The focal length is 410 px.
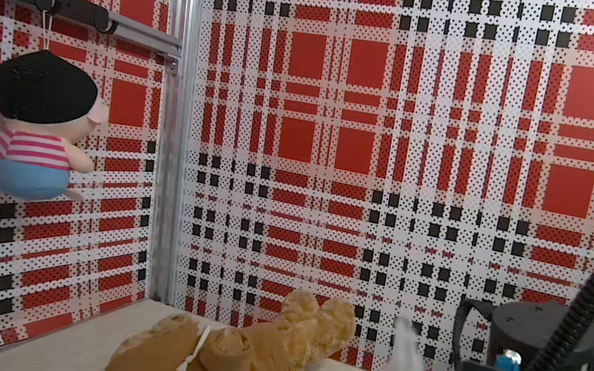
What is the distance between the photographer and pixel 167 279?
91.8 centimetres

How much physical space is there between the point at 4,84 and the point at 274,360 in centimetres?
45.3

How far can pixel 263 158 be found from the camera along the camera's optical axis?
0.83 m

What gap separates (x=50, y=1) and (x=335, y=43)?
0.40m

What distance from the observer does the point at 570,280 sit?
583mm

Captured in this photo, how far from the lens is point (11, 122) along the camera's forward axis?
0.60 m

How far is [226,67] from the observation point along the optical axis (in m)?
0.85

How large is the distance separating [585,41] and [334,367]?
0.62 metres

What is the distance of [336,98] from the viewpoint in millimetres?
755

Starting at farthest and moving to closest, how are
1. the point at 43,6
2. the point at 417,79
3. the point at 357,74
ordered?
the point at 357,74
the point at 417,79
the point at 43,6

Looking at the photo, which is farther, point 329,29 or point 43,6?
point 329,29

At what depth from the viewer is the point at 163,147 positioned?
2.893ft

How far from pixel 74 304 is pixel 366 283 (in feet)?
1.64

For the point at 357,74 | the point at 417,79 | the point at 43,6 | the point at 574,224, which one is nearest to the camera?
the point at 574,224

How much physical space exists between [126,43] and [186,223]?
32.3cm

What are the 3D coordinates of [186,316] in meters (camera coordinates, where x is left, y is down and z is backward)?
(0.131, 0.155, -0.547)

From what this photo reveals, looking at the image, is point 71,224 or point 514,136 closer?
point 514,136

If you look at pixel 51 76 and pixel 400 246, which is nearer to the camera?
pixel 51 76

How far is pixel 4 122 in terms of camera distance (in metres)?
0.62

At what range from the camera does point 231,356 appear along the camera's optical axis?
0.47m

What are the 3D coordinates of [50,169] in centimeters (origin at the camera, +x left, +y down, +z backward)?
(29.9, -1.4, -60.4)

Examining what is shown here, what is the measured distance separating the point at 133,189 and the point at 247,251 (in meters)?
0.23

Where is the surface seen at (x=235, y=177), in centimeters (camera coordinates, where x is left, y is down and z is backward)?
(10.9, -1.1, -85.6)
